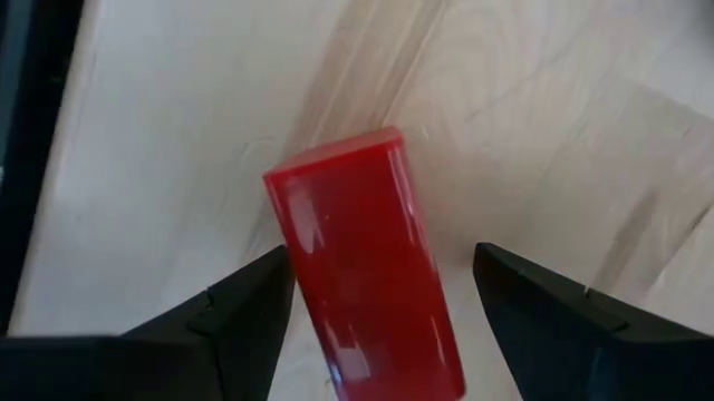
gripper to the red translucent block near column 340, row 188 move?? left right up down fwd back
Answer:
Travel 13 mm to the left, 33 mm up and 30 mm back.
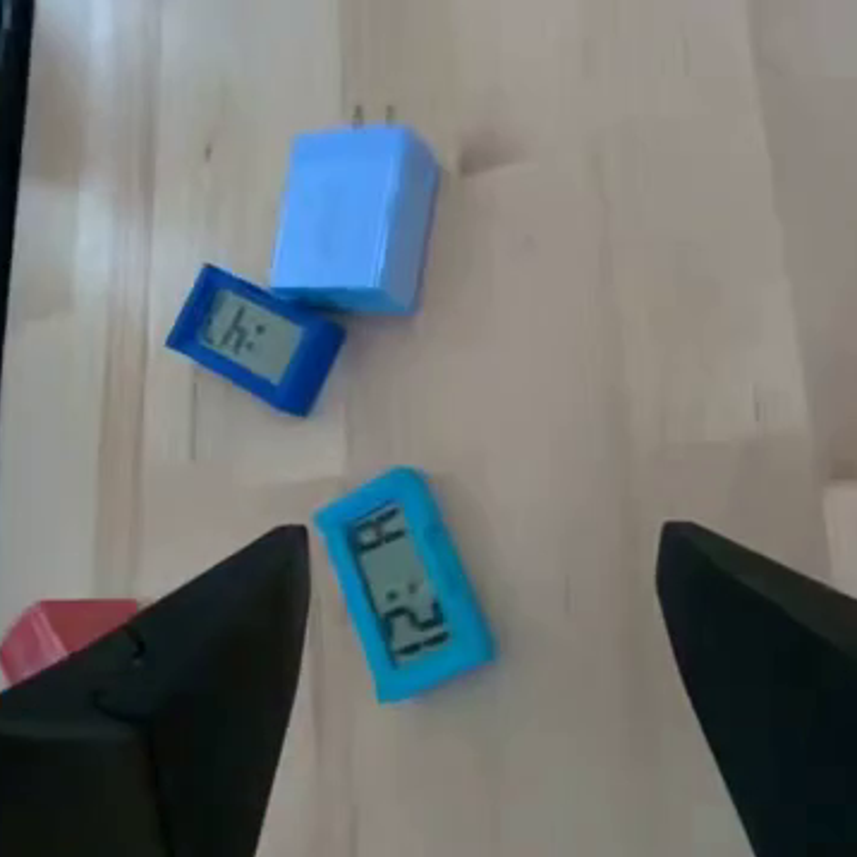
gripper to the pale blue charger move?? left right up down fwd back
Answer:
Travel 30 mm to the left, 42 mm up and 164 mm forward.
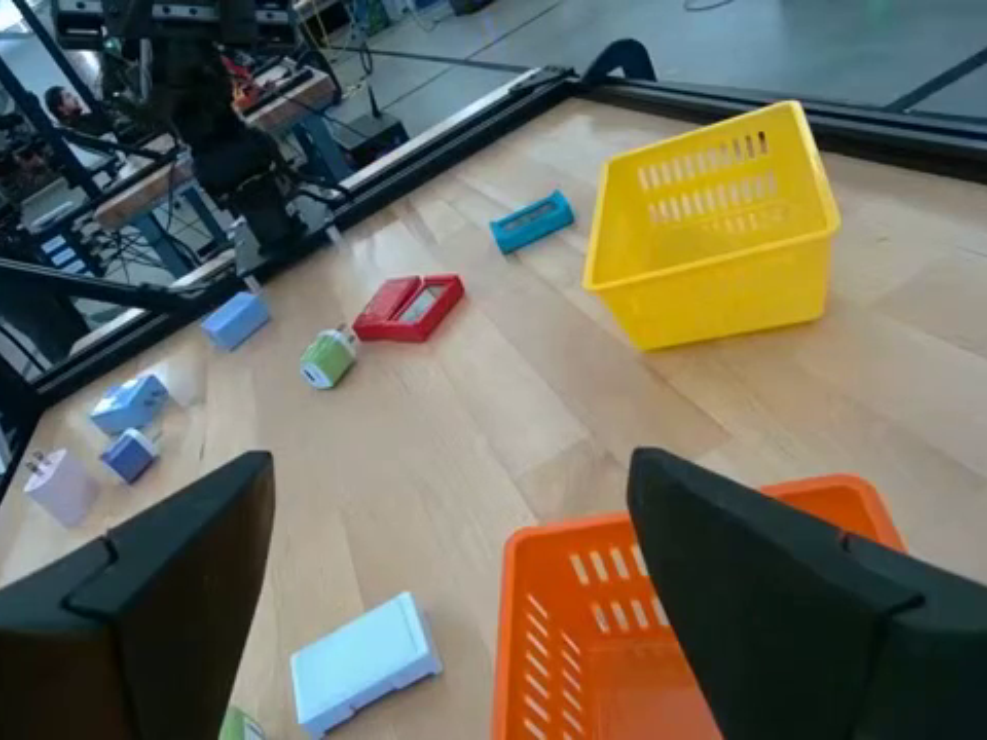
gripper to the pale blue block near column 373, row 656 move?? left right up down fwd back
Answer:
Travel 21 mm to the left, 154 mm down and 120 mm forward.
